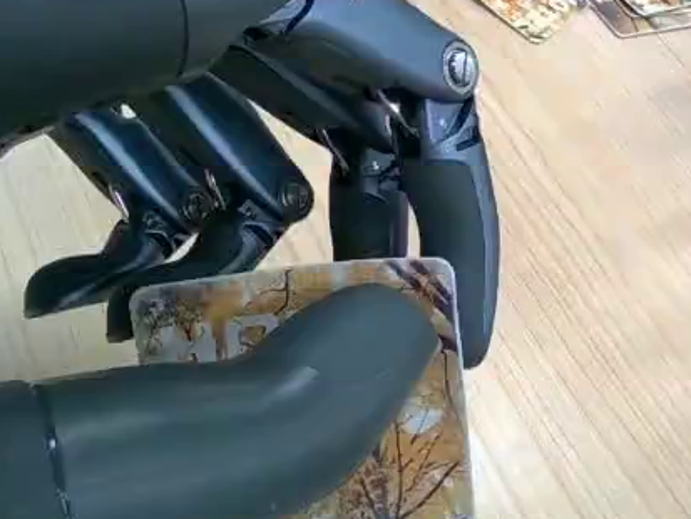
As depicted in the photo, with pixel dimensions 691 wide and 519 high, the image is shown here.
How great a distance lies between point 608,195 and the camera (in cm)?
27.7

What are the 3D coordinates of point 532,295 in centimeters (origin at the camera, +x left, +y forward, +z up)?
(-6.3, 24.0, -1.2)

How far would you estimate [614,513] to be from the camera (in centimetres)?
19.9

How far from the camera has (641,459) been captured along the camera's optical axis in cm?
21.1

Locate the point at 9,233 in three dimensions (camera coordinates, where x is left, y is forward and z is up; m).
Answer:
(0.095, 0.215, 0.008)

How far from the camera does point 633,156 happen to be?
29.3 cm

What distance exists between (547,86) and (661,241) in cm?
8.5

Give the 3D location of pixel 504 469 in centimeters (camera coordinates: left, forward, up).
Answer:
(-4.4, 20.0, -5.8)

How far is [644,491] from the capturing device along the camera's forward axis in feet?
0.67

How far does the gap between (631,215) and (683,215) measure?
0.03 meters

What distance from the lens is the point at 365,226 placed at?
0.16 metres

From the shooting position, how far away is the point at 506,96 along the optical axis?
298 mm

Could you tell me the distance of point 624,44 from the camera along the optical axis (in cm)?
33.6

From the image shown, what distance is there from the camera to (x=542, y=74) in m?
0.31
